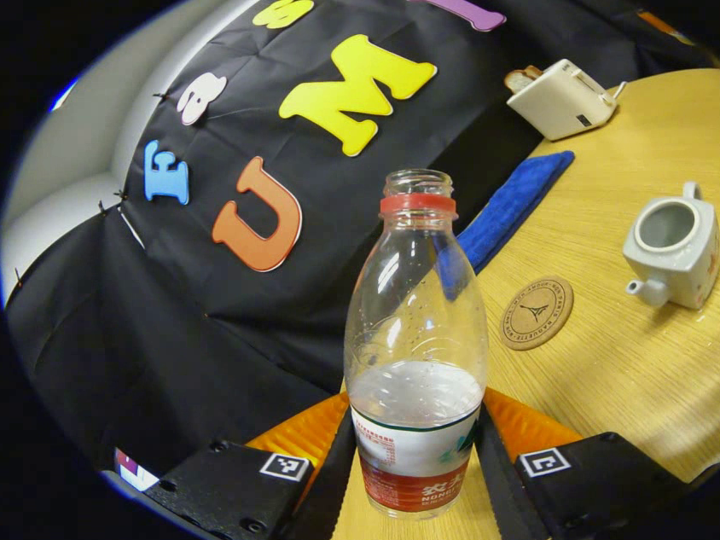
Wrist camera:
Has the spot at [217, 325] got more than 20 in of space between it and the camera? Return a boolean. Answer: True
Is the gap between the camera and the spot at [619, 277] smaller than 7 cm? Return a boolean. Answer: False
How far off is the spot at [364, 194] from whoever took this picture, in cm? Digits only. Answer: 58.3
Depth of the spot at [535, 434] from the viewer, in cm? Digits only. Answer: 6.5
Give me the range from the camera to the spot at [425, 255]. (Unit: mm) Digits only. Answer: 85
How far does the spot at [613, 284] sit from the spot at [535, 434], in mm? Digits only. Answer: 184
